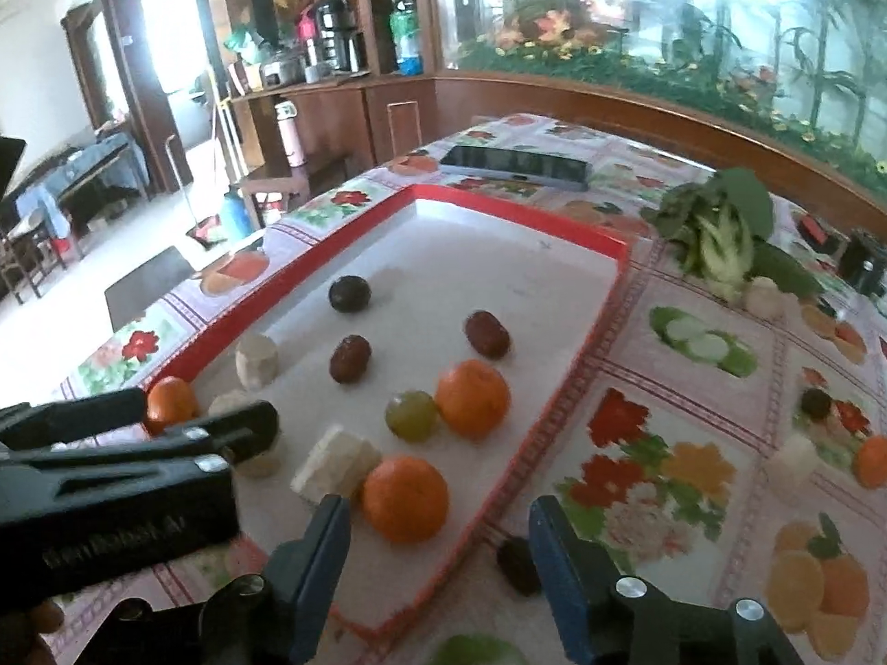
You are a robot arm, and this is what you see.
Operator: Would a block dropped immediately to the image-right of the tangerine near <172, 404> crowd the space between the tangerine near <172, 404> and the orange near <405, 494>?
[A] no
[B] yes
Robot: [B] yes
Operator: If this photo were flipped left-to-right, would the dark fruit near <348, 292> appear to the left or right of the tangerine near <172, 404>?
[A] left
[B] right
Robot: [A] left
Operator: If you swept your eyes down from the top edge of the picture, which of the tangerine near <172, 404> or the dark fruit near <348, 292> would you come to first?
[A] the tangerine
[B] the dark fruit
Robot: [B] the dark fruit
Operator: If a second camera were placed far out along the first camera's view direction, facing back at it, which object would it see as more distant, the dark fruit near <348, 292> or the orange near <405, 494>?
[A] the dark fruit
[B] the orange
Robot: [B] the orange
Operator: Suppose both were swapped for identical balls at the same spots. Which ball would appear tinier, the orange near <405, 494> or the dark fruit near <348, 292>?
[A] the dark fruit
[B] the orange
Robot: [A] the dark fruit
